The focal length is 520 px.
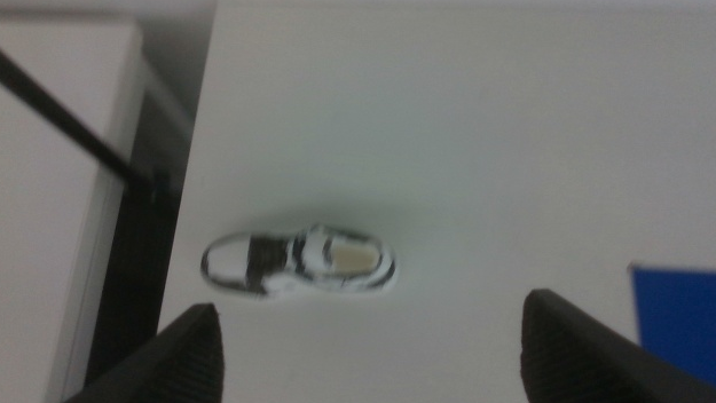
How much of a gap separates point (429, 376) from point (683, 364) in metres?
0.21

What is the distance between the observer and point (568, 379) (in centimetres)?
9.6

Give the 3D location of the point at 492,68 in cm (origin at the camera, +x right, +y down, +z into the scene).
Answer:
(14.1, -14.0, 54.7)

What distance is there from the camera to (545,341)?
0.344 feet

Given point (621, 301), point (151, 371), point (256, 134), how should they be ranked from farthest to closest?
point (256, 134), point (621, 301), point (151, 371)

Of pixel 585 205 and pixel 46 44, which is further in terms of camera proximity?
pixel 46 44

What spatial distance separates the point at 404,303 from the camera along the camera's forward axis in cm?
45.9

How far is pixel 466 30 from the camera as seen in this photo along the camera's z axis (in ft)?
1.86

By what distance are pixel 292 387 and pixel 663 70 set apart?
0.48 m

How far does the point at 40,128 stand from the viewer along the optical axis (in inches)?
21.51

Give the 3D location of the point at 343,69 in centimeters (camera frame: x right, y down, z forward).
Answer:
(-1.6, -14.2, 55.6)

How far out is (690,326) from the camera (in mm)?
440

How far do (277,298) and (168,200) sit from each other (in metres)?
0.19

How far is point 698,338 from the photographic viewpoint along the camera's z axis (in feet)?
1.43

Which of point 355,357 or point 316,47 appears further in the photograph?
point 316,47

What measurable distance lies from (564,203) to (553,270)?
0.220 ft

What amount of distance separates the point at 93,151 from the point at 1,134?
147 millimetres

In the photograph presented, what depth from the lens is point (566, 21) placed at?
1.852 feet

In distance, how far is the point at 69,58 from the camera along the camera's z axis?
0.58m

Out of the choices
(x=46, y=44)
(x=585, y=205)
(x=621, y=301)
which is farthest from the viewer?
(x=46, y=44)

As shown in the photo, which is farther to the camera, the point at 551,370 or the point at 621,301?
the point at 621,301

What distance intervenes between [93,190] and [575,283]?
1.525 feet

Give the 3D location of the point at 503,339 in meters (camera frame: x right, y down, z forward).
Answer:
(0.124, 0.118, 0.445)
